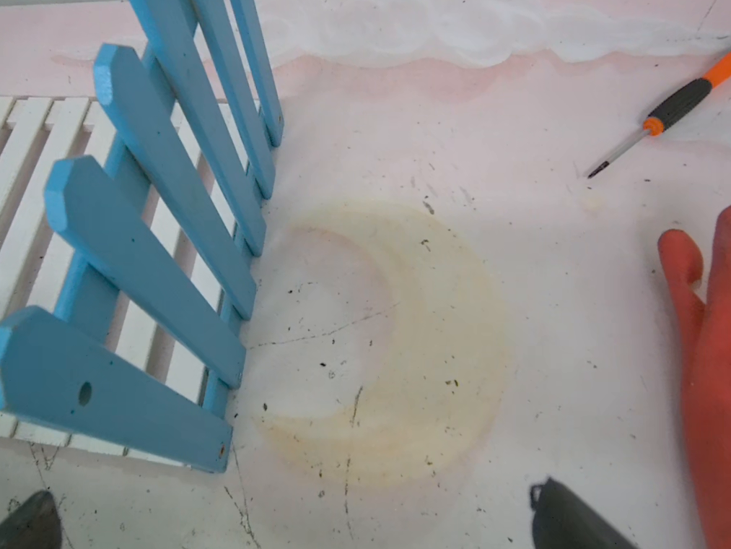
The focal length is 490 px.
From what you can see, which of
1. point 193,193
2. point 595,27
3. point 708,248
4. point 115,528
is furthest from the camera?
point 595,27

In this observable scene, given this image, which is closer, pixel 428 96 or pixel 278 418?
pixel 278 418

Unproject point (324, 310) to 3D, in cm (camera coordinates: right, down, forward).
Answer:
(-2.5, 1.8, 27.2)

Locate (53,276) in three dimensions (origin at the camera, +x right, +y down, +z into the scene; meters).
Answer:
(-0.179, 0.001, 0.254)

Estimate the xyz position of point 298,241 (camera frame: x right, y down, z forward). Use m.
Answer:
(-0.042, -0.019, 0.288)

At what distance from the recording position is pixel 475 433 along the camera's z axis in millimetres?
249

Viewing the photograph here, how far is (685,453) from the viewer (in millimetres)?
249

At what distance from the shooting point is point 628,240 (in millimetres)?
289

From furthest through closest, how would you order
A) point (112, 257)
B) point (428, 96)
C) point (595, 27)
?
point (595, 27)
point (428, 96)
point (112, 257)

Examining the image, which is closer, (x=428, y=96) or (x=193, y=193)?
(x=193, y=193)

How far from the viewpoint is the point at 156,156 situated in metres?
0.146

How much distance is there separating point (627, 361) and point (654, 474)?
0.155ft

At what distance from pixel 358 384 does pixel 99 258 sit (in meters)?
0.161

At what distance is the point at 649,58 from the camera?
340 millimetres

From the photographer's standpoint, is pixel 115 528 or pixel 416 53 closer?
pixel 115 528

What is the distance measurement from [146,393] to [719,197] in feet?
1.022

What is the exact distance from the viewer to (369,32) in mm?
354

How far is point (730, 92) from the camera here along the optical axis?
0.329 meters

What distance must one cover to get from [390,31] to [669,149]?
19.0 cm

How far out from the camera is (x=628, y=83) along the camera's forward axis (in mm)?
333

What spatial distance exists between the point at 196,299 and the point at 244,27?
0.133 m

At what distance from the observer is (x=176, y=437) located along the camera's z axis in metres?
0.178

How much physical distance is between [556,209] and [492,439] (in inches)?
5.02
